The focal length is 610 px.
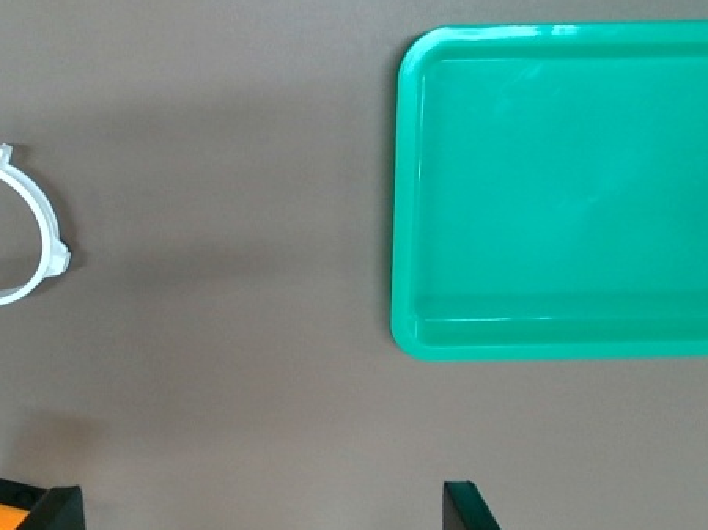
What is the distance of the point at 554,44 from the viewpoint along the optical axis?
0.447 metres

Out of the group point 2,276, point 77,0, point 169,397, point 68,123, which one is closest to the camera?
point 77,0

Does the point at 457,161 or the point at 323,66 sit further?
the point at 457,161

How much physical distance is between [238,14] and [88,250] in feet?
0.735

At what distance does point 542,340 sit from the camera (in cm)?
52.3

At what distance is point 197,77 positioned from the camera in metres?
0.452

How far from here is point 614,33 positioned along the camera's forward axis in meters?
0.444

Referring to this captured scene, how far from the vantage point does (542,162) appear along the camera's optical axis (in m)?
0.496

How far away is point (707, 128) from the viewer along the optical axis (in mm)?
496

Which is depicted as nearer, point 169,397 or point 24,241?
point 24,241

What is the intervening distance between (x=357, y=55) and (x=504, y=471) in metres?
0.406

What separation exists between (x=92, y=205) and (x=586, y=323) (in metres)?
0.427

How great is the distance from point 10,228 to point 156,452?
0.243 metres

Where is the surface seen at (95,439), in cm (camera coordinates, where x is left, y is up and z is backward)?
(24.4, -16.5, -55.2)

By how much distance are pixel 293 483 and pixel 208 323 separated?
186mm

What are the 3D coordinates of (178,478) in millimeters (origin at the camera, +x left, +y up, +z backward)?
(170, -207, -573)

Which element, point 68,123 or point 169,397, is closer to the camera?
point 68,123

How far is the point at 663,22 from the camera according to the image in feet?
1.460

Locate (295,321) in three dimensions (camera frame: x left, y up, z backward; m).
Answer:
(0.052, -0.049, -0.526)

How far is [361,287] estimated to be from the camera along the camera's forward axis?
520 mm

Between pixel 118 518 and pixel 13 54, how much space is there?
43.8cm

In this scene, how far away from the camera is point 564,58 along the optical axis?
0.470 m

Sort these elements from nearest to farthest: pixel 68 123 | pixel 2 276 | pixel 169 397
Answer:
1. pixel 68 123
2. pixel 2 276
3. pixel 169 397
